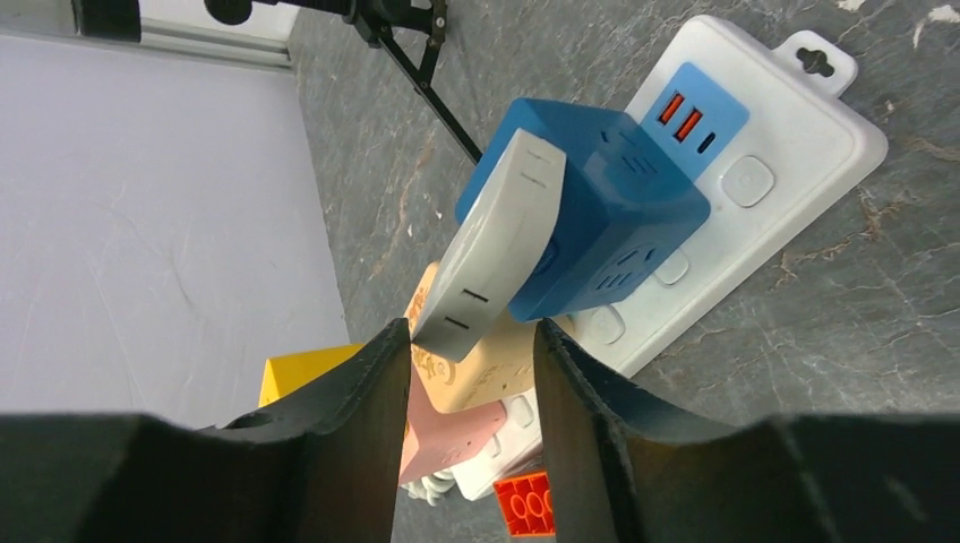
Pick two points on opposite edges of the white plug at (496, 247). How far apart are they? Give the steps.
True span: about 7.0 cm
Edges: (438, 355), (553, 145)
Span in pixels = sqrt((553 - 438)^2 + (355 - 145)^2) = 239 px
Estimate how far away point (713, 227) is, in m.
0.18
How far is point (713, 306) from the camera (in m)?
0.20
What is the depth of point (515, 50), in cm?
28.9
